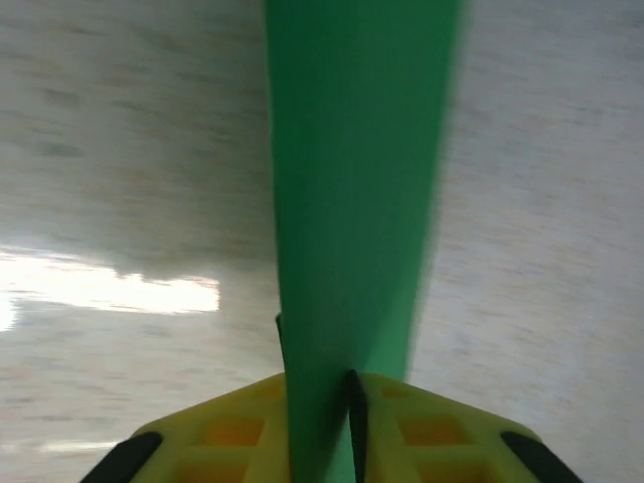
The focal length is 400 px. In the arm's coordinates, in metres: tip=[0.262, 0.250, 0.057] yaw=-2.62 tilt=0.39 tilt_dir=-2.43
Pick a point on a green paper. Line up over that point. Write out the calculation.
Green paper: pixel (358, 67)
Where the gripper would land: (329, 391)
Offset right in the image ≈ 0.027 m
Offset up in the image ≈ 0.071 m
Image right, in the arm's axes = (cos(yaw), sin(yaw)) = (cos(-2.62), sin(-2.62)) = (-0.867, -0.498)
Image up, in the arm's axes = (-sin(yaw), cos(yaw)) = (0.498, -0.867)
Move = offset right × image right + offset up × image up = 0.027 × (-0.867, -0.498) + 0.071 × (0.498, -0.867) = (0.012, -0.075) m
New position = tip + move = (0.262, 0.250) + (0.012, -0.075) = (0.274, 0.175) m
Distance to move = √(0.012² + (-0.075)²) = 0.076 m
Lined up already (within 0.02 m)? 0.076 ≥ 0.02, so no
